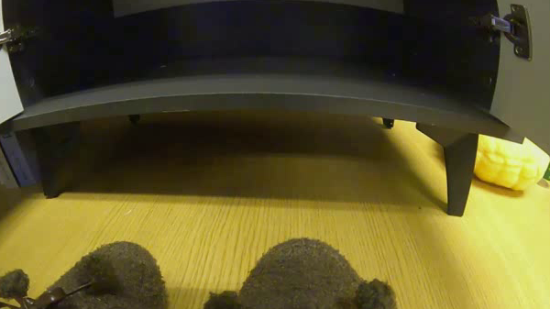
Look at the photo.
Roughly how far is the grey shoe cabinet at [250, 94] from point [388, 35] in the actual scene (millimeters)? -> 362 millimetres
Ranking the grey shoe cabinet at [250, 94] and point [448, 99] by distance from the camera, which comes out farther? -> point [448, 99]
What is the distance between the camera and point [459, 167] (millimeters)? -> 256 millimetres
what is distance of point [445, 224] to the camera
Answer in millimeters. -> 259 millimetres
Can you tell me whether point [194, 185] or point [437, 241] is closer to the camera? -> point [437, 241]
